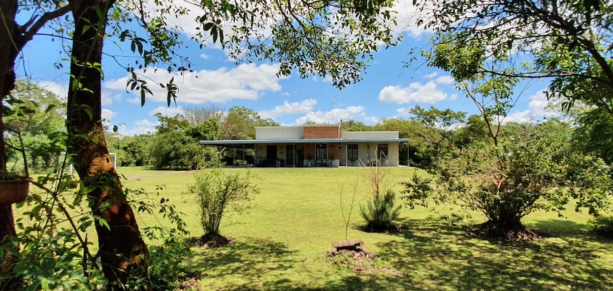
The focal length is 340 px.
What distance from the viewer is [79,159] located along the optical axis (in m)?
2.56

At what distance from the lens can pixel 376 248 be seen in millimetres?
6731

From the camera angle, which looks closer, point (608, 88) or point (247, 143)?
point (608, 88)

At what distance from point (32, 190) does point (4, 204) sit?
0.21 meters

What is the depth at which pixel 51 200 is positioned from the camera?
1625mm

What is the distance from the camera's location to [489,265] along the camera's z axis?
564 centimetres

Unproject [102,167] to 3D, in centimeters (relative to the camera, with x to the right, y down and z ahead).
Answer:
(-153, 16, 265)

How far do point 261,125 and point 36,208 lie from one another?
62.8m

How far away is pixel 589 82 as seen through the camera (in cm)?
450

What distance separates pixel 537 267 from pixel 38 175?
6.64 meters

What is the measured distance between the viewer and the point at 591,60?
192 inches

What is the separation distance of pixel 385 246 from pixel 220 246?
132 inches

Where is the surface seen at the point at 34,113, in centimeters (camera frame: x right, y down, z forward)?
(-141, -16, 187)

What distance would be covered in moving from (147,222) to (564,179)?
28.8ft

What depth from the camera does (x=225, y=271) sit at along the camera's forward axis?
5484 millimetres

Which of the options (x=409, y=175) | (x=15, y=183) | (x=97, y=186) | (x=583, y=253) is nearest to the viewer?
(x=15, y=183)

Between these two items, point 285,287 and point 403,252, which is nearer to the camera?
point 285,287

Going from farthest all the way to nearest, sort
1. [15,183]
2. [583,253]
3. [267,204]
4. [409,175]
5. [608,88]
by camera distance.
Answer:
[409,175]
[267,204]
[583,253]
[608,88]
[15,183]

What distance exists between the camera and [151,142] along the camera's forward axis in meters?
40.1

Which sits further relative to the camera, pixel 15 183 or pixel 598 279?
pixel 598 279

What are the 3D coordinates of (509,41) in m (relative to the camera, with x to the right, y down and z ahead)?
(2.82, -1.43, 4.66)

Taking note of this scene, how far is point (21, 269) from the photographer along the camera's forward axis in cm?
121

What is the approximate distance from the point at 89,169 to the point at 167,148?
1251 inches
